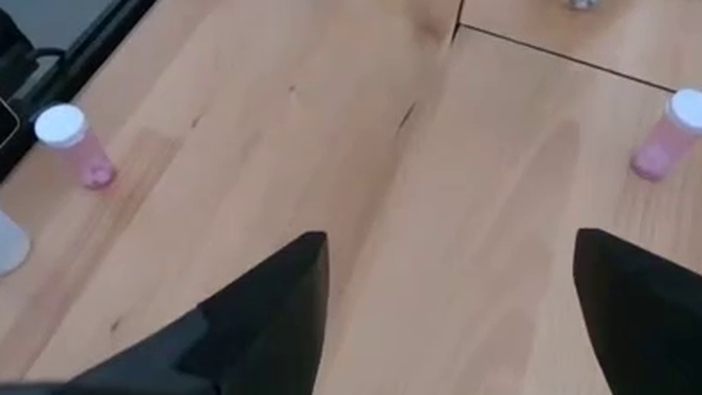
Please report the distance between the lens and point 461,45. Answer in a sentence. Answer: Its depth is about 39.9 cm.
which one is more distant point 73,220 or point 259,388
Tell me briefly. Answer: Probably point 73,220.
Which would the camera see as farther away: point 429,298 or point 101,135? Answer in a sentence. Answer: I'd go with point 101,135.
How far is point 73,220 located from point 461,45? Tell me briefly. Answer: Best guess: 28.5 cm.
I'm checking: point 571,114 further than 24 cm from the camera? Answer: yes
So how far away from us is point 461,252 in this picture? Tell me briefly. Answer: About 32.2 cm.
